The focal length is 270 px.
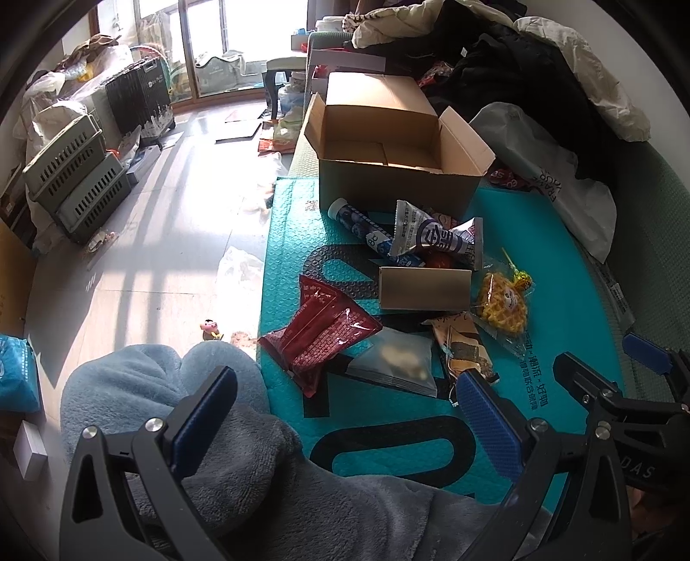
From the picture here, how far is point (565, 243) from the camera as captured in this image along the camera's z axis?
1.266 ft

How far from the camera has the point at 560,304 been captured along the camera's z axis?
32.0cm

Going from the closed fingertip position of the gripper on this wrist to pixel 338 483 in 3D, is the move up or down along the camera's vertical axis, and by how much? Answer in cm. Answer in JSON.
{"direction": "down", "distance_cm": 9.3}

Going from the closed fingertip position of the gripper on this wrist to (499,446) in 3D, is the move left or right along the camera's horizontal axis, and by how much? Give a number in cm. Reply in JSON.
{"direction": "right", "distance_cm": 5.1}

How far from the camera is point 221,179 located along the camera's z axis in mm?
1036

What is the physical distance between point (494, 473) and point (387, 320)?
22.2cm

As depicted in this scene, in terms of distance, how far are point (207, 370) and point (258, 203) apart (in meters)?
0.89

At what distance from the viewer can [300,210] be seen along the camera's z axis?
0.38m

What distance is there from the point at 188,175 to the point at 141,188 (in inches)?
12.02

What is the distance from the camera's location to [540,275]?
0.34 m

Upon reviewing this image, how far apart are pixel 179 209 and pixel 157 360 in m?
0.99

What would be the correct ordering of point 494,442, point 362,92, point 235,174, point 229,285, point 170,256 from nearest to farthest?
1. point 494,442
2. point 362,92
3. point 229,285
4. point 170,256
5. point 235,174

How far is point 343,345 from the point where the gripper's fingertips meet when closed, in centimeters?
9.7

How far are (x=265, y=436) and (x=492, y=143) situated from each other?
615 mm

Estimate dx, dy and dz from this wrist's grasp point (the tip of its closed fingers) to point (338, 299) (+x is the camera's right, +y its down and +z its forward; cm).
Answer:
(-0.5, -2.8, 12.2)

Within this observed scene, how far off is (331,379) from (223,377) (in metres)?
0.17

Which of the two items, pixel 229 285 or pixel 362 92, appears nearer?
pixel 362 92

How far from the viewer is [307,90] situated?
0.80 meters

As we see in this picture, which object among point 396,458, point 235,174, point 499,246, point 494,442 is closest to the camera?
point 494,442

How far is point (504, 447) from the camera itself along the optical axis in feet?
0.20

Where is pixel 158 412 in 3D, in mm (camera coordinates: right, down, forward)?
(-123, 80, 129)

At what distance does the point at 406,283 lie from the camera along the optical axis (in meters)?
0.26

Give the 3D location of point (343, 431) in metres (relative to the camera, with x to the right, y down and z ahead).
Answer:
(0.000, 0.135, 0.231)

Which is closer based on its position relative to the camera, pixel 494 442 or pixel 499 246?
pixel 494 442

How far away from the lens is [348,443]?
225 millimetres

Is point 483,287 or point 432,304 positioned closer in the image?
point 432,304

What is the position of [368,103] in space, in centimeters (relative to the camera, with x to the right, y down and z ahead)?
(4.8, -37.5, 42.8)
